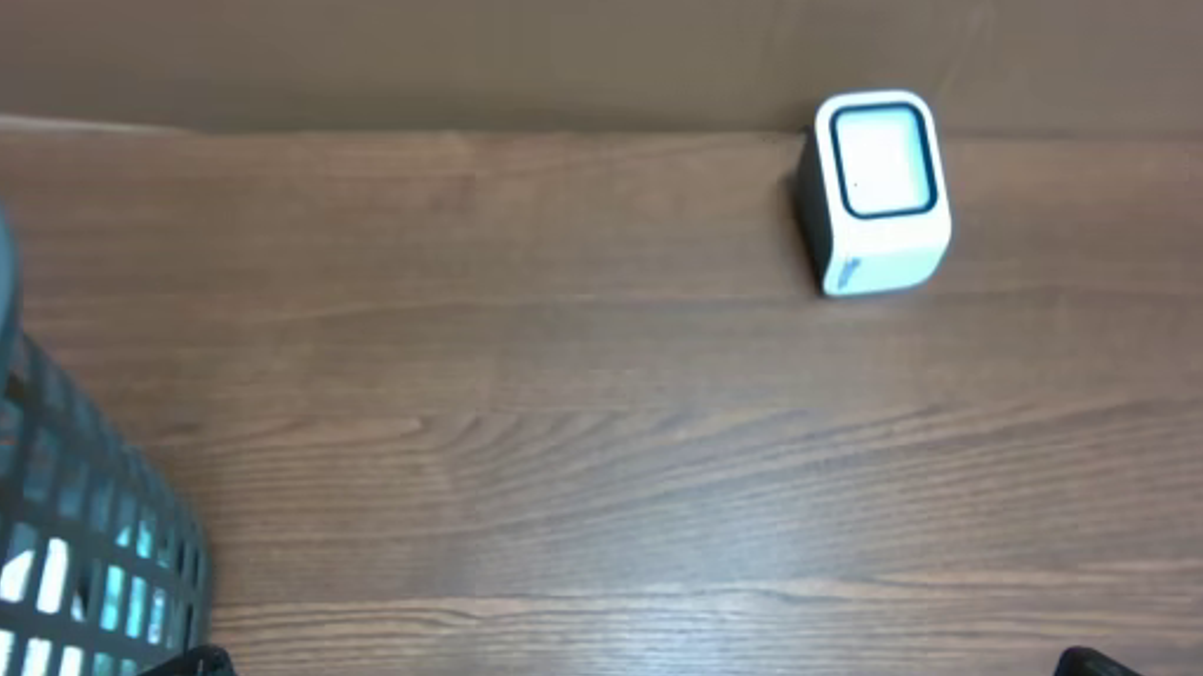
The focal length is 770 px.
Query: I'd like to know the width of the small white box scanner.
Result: Around 10.2 cm across.
